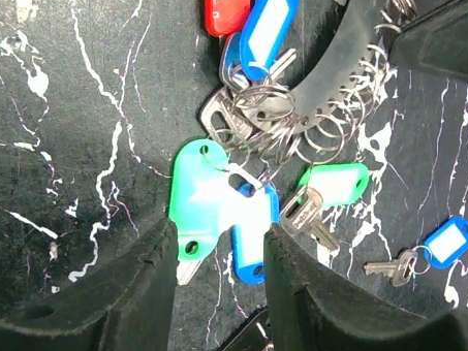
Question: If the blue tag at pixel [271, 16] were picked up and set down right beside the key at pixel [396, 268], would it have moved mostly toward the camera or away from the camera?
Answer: Away from the camera.

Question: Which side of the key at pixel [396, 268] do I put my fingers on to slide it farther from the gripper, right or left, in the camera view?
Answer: Left.

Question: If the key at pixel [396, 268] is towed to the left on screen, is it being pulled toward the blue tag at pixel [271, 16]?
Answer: Yes.

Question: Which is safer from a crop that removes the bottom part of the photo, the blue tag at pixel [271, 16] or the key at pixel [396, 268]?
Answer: The blue tag.

